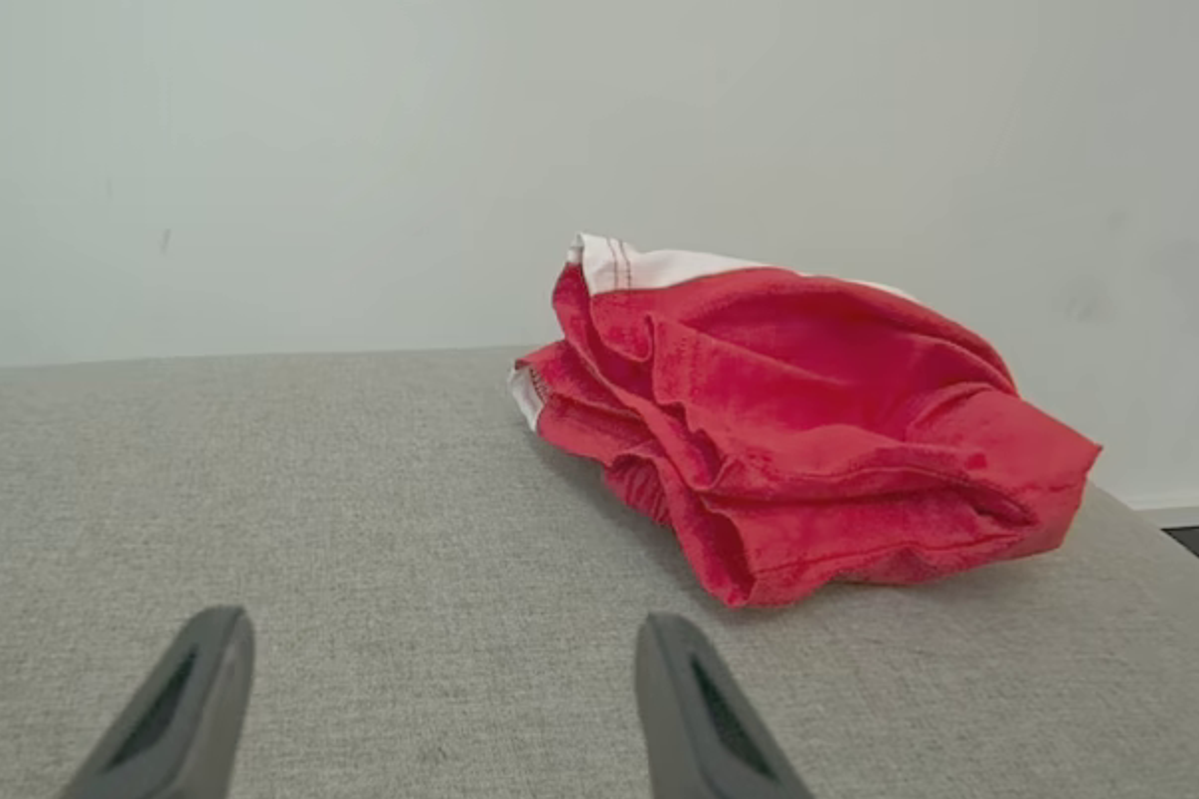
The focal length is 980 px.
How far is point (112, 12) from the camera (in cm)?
60.8
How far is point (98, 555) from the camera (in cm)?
29.4
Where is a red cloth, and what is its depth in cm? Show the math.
Pixel: (690, 368)
Endpoints: (516, 392), (1081, 496)
Apparent size = sqrt((1081 - 516)**2 + (496 - 392)**2) = 574 px
Physical size ~ 18.6 cm
Distance from the camera = focal length * physical size / apparent size = 980 * 18.6 / 574 = 31.8 cm
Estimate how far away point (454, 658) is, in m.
0.263
